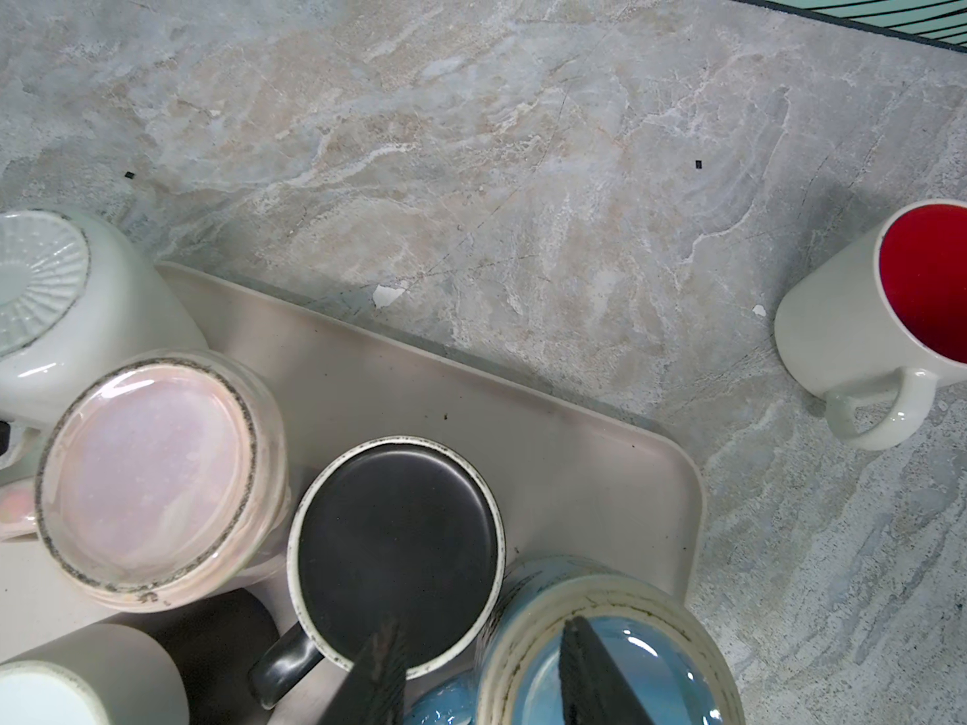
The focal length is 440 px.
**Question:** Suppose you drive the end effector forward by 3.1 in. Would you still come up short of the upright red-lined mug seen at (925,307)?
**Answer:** yes

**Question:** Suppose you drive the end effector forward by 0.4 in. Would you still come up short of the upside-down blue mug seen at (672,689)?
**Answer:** yes

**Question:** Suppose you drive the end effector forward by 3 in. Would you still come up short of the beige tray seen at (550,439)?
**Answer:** yes

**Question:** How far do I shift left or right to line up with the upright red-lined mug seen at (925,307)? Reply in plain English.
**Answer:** Taken left-right from the claw, the upright red-lined mug seen at (925,307) is located 26 cm to the right.

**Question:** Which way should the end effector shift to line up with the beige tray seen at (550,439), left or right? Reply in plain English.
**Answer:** To line up with the beige tray seen at (550,439), the gripper must shift right.

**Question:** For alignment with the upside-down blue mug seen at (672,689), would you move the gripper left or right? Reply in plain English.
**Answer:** Aligning the TCP with the upside-down blue mug seen at (672,689) requires a shift to the right.

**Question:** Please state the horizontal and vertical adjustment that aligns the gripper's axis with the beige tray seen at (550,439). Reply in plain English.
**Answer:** The sideways and vertical offset from the gripper's axis to the beige tray seen at (550,439) is 4 cm to the right and 6 cm down.

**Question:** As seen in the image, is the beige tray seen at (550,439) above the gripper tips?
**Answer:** Yes.

